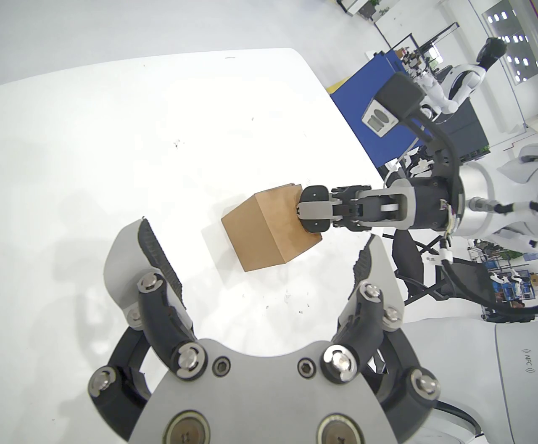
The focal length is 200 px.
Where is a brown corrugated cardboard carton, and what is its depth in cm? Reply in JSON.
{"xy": [264, 228], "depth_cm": 22.0}
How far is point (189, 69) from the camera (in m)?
0.317
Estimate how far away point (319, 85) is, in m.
0.632
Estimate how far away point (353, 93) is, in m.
1.314
